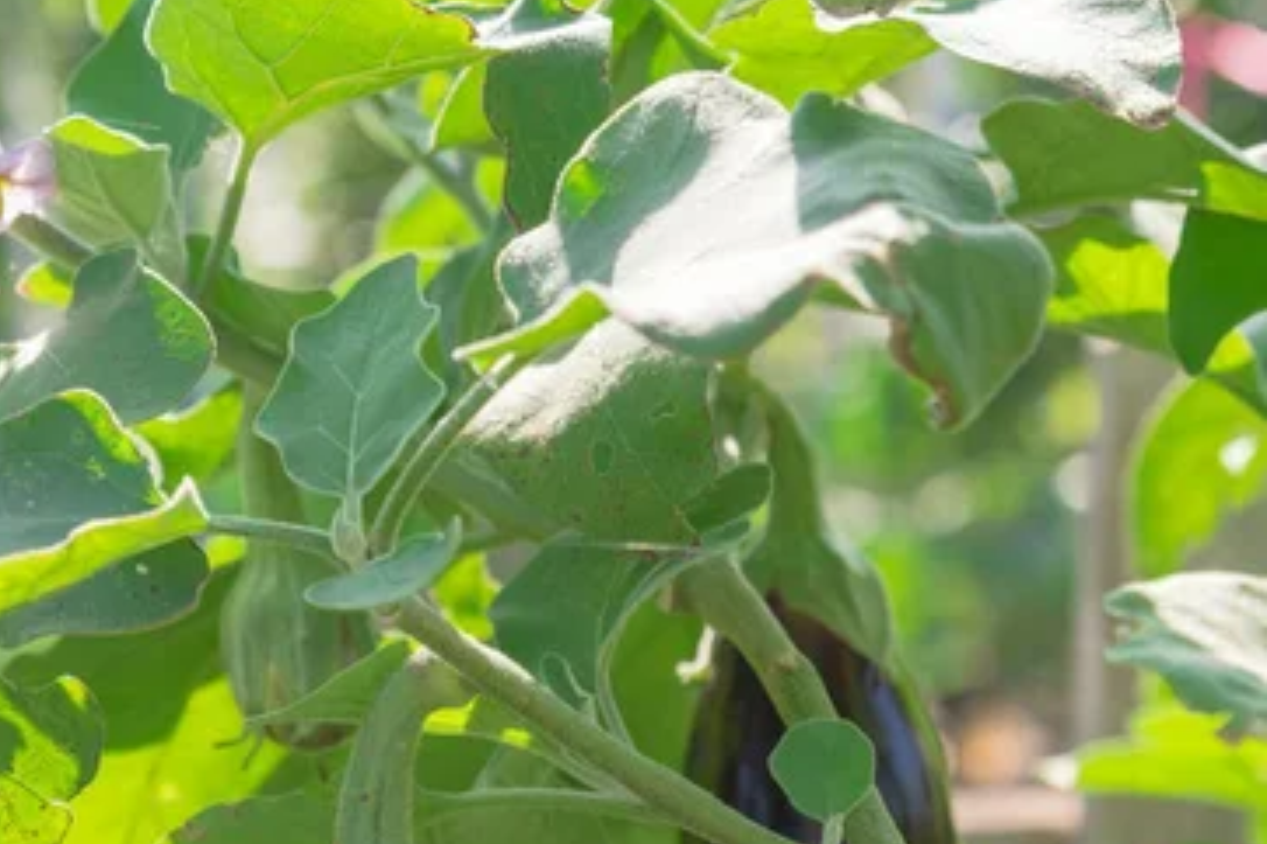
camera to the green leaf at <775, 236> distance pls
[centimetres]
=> 85.6 centimetres.
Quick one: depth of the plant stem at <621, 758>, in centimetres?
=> 93.8 centimetres.
